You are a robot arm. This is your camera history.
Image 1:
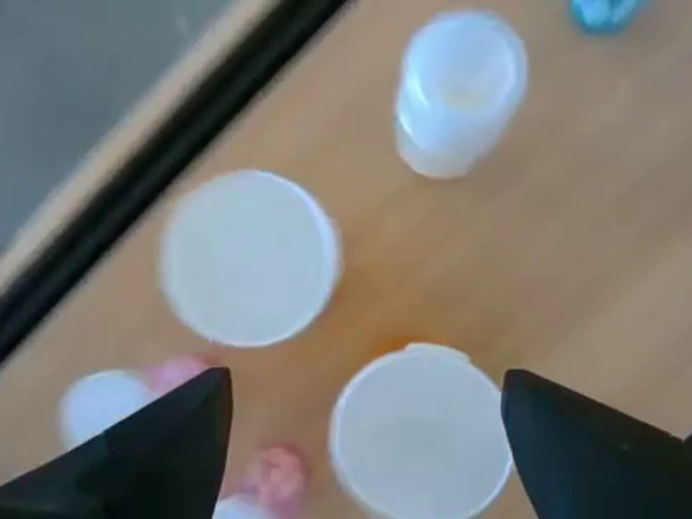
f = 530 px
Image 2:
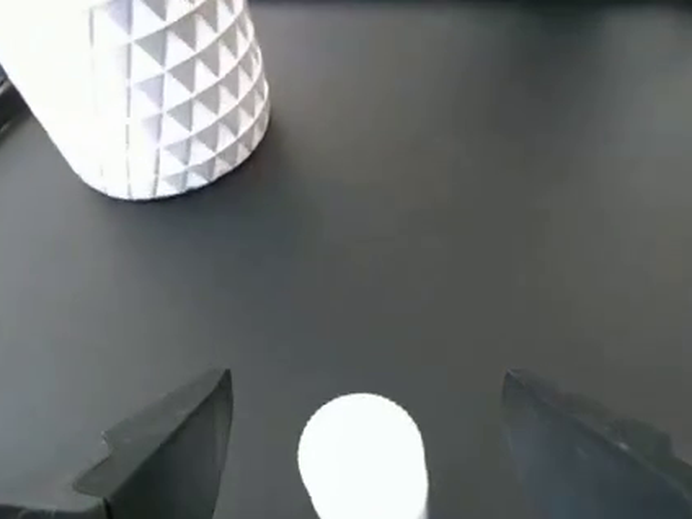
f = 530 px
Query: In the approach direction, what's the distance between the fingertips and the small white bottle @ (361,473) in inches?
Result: 0.4in
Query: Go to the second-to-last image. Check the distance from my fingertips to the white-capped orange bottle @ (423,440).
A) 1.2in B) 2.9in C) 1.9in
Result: A
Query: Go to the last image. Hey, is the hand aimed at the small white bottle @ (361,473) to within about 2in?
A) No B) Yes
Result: B
